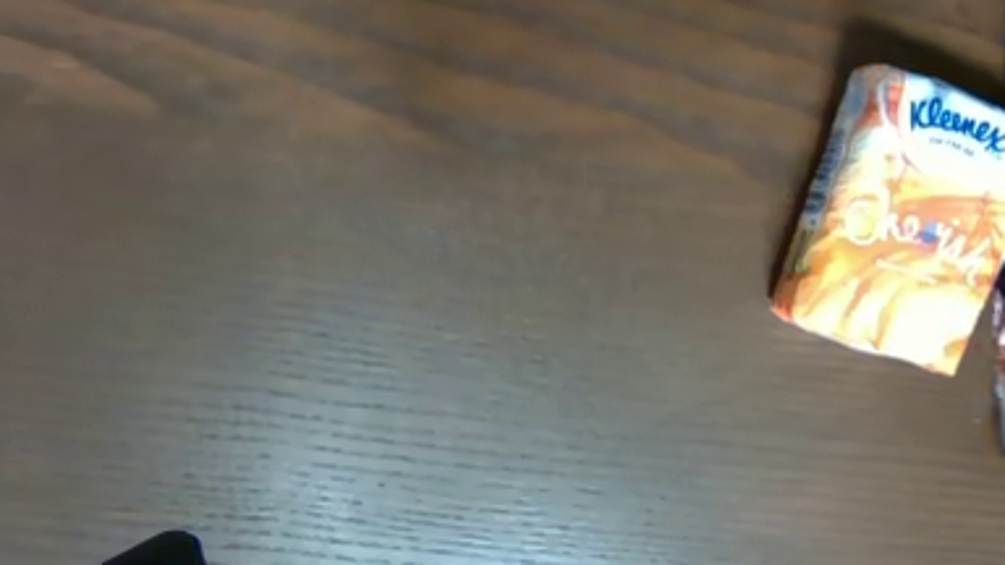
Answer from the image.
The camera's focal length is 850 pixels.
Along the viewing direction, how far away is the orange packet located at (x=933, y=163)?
226 millimeters

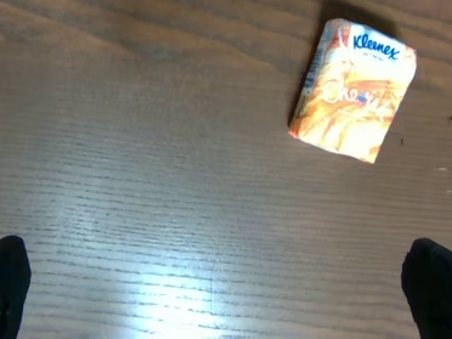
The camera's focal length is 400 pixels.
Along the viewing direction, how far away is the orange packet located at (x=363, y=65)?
226 millimeters

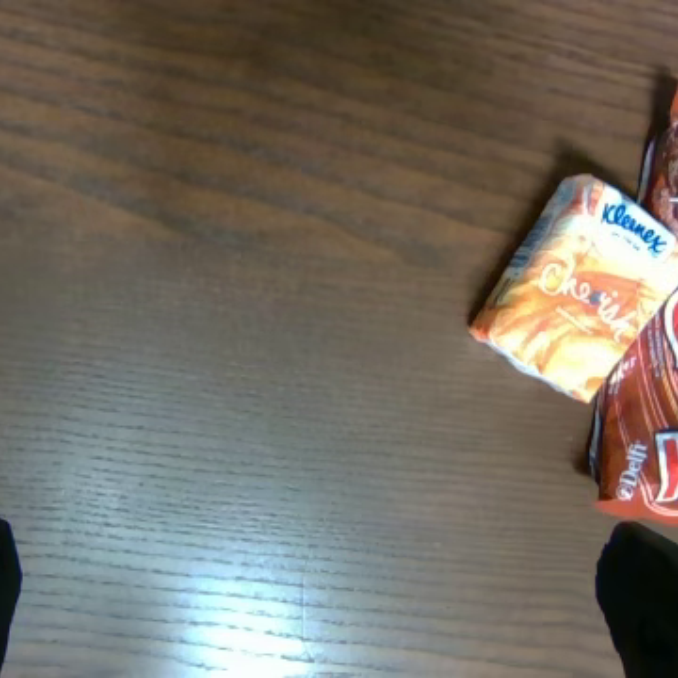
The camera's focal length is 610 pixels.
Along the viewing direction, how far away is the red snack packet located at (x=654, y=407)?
247 millimeters

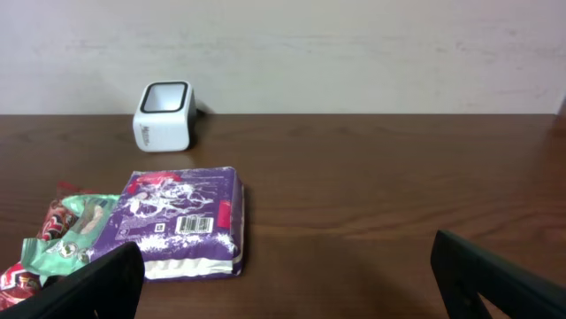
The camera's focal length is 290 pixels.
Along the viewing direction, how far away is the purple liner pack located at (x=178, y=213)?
264 millimeters

